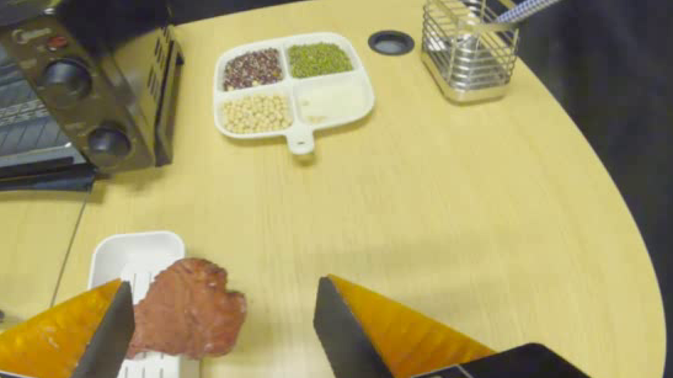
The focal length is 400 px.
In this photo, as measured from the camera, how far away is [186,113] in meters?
0.397

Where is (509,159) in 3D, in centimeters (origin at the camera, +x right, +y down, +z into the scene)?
(17.1, -2.5, 35.8)

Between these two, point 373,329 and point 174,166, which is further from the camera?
point 174,166

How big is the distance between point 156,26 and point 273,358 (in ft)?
1.246

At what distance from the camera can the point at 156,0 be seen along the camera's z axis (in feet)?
1.182

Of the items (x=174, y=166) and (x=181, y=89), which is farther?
(x=181, y=89)

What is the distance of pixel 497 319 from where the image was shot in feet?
0.879

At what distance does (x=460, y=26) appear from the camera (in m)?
0.324

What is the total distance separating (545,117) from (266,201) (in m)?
0.319

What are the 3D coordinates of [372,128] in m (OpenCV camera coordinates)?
(0.036, -0.065, 0.381)

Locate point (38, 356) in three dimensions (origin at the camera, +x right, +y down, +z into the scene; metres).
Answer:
(-0.075, 0.059, 0.077)

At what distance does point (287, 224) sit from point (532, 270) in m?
0.212

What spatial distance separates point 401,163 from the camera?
35.7 cm

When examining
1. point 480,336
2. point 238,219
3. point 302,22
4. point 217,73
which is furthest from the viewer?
point 302,22

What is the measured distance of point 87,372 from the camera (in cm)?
8.0

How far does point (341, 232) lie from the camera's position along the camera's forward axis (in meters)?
0.315

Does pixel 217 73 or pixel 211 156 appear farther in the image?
pixel 217 73

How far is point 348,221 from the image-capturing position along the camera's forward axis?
32.1 cm

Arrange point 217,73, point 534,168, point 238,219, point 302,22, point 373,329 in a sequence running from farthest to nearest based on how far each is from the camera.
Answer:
point 302,22 → point 217,73 → point 534,168 → point 238,219 → point 373,329

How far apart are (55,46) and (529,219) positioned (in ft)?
1.312

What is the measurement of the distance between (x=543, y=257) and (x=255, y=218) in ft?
0.819

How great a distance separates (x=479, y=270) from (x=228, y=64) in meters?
0.359

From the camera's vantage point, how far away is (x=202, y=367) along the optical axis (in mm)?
242
